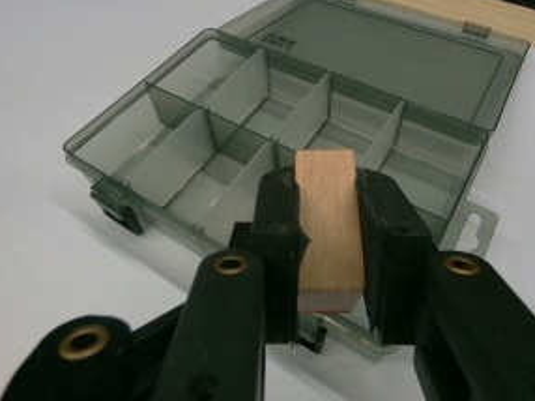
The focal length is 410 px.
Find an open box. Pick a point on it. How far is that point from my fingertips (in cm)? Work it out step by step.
Where the fingertips would meet: pixel (321, 199), depth ~ 11.2 cm
Open box: pixel (202, 152), depth ~ 25.2 cm
Ahead = object depth - fingertip depth = 25.2 - 11.2 = 14.0 cm
Right of the fingertips ~ -6.2 cm
Down from the fingertips ~ -2.1 cm
Straight-line distance = sqrt(ahead**2 + right**2 + down**2) = sqrt(14.0**2 + (-6.2)**2 + (-2.1)**2) = 15.5 cm
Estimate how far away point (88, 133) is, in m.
0.228
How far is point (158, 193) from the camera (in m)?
0.231
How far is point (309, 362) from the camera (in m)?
0.190
